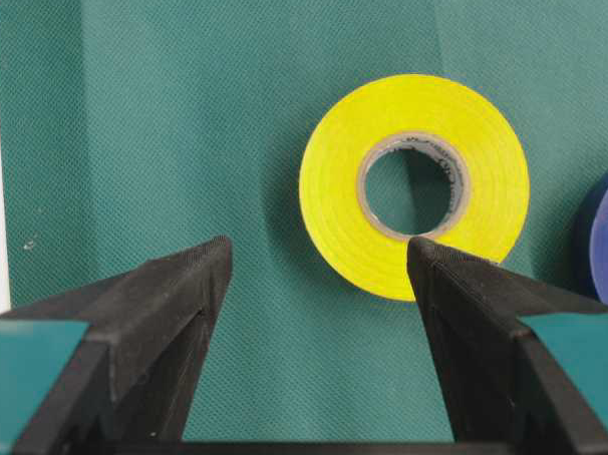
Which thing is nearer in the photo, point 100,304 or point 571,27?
point 100,304

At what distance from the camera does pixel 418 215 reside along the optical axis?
8.83 inches

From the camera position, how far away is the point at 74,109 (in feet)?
0.756

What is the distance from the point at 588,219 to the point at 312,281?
0.093m

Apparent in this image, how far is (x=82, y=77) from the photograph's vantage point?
232mm

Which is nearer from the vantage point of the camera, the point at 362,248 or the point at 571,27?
the point at 362,248

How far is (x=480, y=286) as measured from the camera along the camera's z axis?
0.118 metres

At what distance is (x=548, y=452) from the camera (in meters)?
0.084

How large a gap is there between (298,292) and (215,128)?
0.066 meters

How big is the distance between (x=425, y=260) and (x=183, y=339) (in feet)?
0.189

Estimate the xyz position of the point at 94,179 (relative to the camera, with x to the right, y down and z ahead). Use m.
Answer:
(-0.075, -0.017, 0.228)

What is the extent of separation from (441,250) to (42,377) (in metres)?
0.091

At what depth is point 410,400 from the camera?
0.717 ft

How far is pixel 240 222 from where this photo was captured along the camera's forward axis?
8.89 inches

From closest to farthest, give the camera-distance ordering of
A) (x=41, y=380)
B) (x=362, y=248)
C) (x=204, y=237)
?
(x=41, y=380)
(x=362, y=248)
(x=204, y=237)

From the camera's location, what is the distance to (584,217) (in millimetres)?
214

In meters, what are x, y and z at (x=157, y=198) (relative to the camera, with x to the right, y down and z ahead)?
(-0.052, -0.010, 0.227)

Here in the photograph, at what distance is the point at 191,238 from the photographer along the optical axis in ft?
0.740

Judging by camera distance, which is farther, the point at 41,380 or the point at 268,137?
the point at 268,137

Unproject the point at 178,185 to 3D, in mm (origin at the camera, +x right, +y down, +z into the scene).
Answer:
(-45, -15, 228)

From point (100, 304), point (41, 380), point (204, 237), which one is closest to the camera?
point (41, 380)

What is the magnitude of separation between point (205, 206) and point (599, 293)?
0.134m

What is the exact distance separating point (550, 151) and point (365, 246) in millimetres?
77
